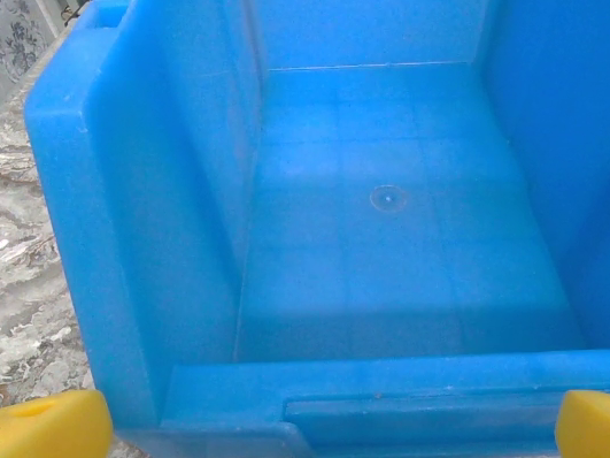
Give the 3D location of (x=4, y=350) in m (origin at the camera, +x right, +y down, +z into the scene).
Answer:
(-0.115, 0.047, 0.175)

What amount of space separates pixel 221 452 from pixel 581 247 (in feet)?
0.459

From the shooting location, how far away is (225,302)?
0.508ft

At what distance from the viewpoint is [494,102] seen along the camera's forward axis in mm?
242

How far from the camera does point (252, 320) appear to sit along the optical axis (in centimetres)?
17.0

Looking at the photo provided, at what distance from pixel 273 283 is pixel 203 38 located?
0.091 metres

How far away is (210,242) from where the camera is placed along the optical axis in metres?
0.142

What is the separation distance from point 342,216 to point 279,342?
0.211ft

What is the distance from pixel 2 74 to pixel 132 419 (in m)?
0.379

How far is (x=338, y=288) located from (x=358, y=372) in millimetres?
76

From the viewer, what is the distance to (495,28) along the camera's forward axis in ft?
0.791

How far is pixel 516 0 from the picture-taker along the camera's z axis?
0.213 m

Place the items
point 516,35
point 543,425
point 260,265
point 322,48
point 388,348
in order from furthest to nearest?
point 322,48 > point 516,35 > point 260,265 > point 388,348 > point 543,425

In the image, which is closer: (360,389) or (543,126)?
(360,389)

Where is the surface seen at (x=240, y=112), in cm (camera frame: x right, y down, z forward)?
(-2.8, -5.1, 20.0)

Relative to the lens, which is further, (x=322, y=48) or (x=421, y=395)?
(x=322, y=48)

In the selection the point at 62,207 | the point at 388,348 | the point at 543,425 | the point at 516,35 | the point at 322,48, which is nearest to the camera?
the point at 62,207

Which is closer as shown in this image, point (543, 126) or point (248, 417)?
point (248, 417)

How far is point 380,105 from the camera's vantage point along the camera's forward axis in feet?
0.820

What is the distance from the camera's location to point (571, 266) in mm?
166

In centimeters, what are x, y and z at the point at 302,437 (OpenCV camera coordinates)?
(-0.1, 4.8, 10.2)

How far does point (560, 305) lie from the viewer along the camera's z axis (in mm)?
164
